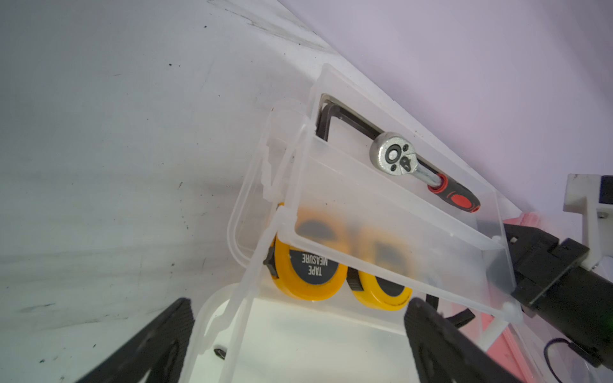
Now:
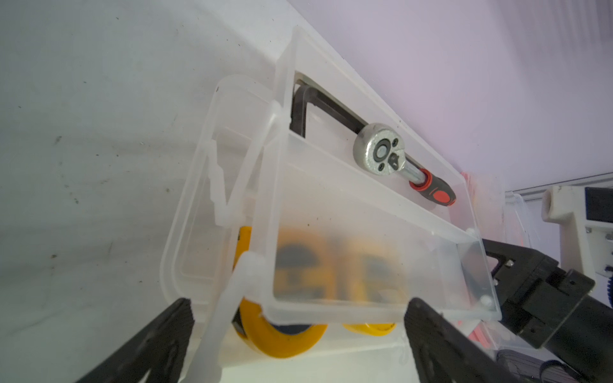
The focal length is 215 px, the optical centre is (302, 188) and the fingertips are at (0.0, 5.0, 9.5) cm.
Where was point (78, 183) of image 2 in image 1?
[189, 214]
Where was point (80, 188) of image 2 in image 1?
[190, 218]
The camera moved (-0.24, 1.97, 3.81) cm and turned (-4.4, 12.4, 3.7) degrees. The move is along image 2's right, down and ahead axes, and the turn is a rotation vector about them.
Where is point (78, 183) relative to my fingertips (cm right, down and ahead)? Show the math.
In image 1: (189, 214)
Lens distortion: small
With the camera's turn undone = (189, 214) rotated by (4.4, -12.4, -3.7) degrees = (124, 210)
Disparity in x = 124 - 78 = 46 px
Pixels from centre = 124 - 302 = -178 px
Depth = (focal length · move right - pixels from centre · move ahead) / disparity = (215 · (-0.24) - (-178) · 3.81) / 46 = (-51.6 - (-678.18)) / 46 = 626.58 / 46 = 13.6 cm
Right of the camera = (x - centre x) · depth / focal length = (78 - 302) · 13.6 / 215 = -14.2 cm
Down from the camera = (y - centre y) · depth / focal length = (183 - 188) · 13.6 / 215 = -0.3 cm
Offset = (right, down, depth) - fingertips = (-14.2, -0.3, 13.6) - (0.0, 5.0, 9.5) = (-14.2, -5.3, 4.1) cm
Would the fingertips close on that exact spot? no
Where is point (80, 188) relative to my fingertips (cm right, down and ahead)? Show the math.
In image 1: (190, 218)
Lens distortion: small
With the camera's turn undone = (190, 218) rotated by (4.4, -12.4, -3.7) degrees = (126, 214)
Disparity in x = 126 - 80 = 46 px
Pixels from centre = 126 - 302 = -176 px
Depth = (focal length · move right - pixels from centre · move ahead) / disparity = (215 · (-0.24) - (-176) · 3.81) / 46 = (-51.6 - (-670.56)) / 46 = 618.96 / 46 = 13.5 cm
Right of the camera = (x - centre x) · depth / focal length = (80 - 302) · 13.5 / 215 = -13.9 cm
Down from the camera = (y - centre y) · depth / focal length = (188 - 188) · 13.5 / 215 = 0.0 cm
Offset = (right, down, depth) - fingertips = (-13.9, 0.0, 13.5) - (0.0, 5.0, 9.5) = (-13.9, -5.0, 4.0) cm
Would the fingertips close on that exact spot? no
